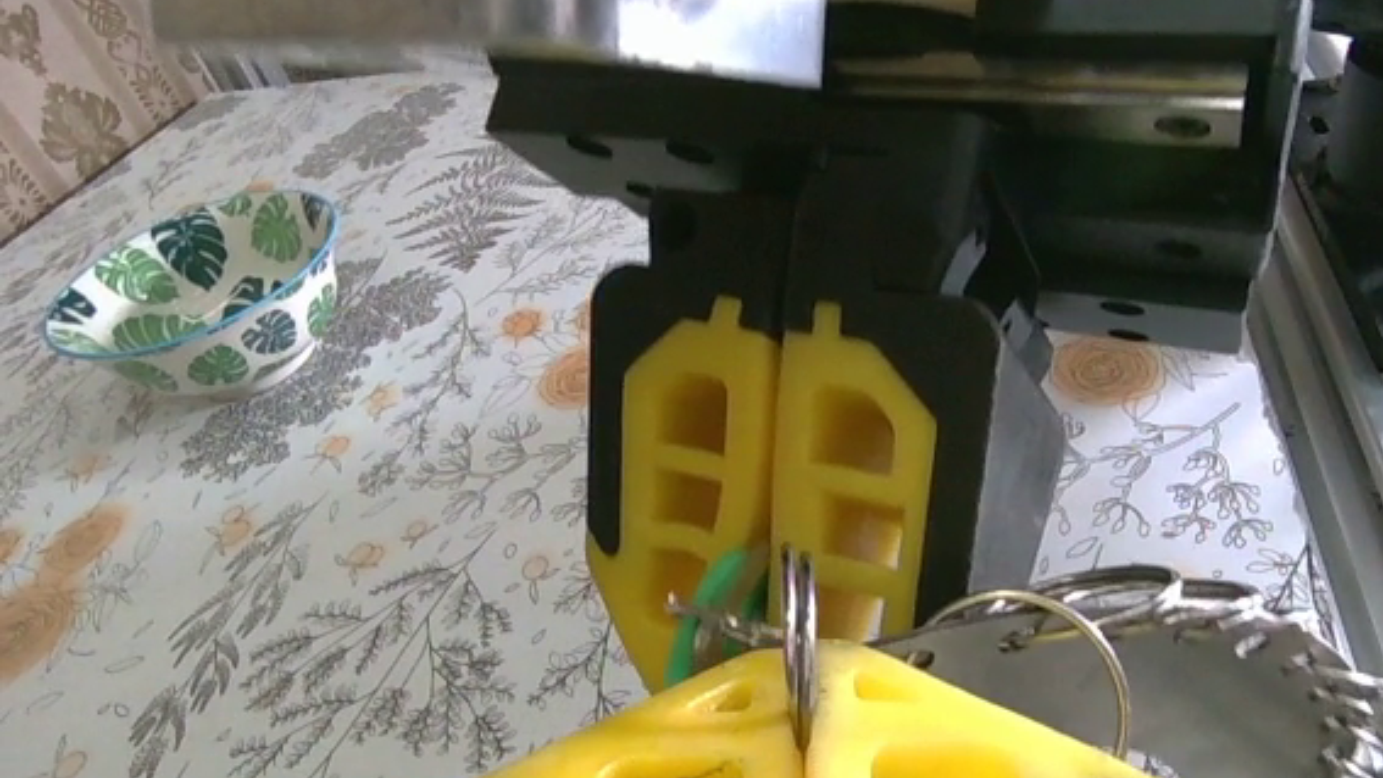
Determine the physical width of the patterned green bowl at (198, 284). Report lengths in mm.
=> 118 millimeters
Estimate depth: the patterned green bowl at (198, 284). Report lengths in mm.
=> 453 millimeters
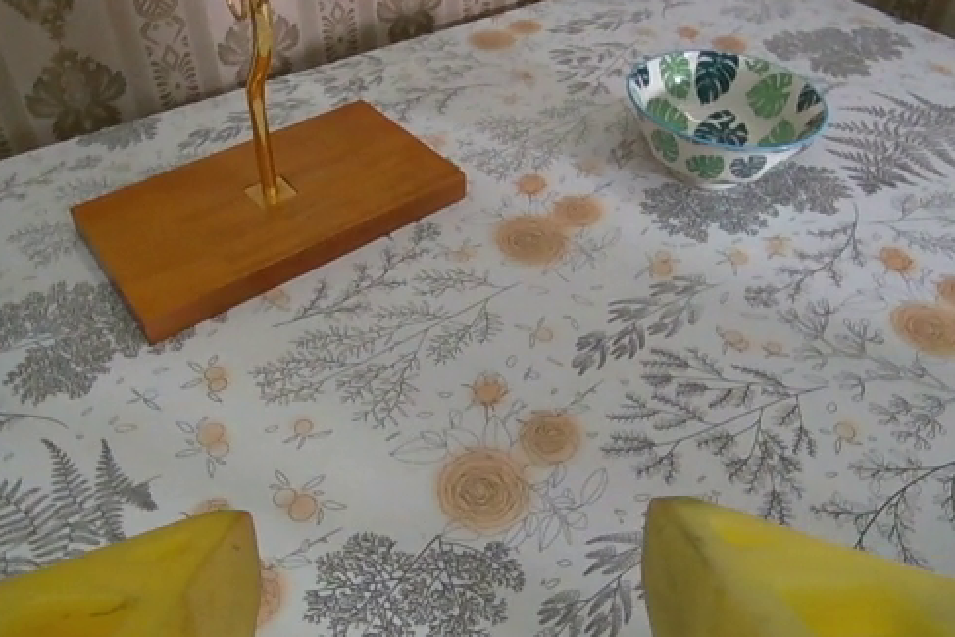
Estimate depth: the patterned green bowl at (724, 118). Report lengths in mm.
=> 529 millimeters
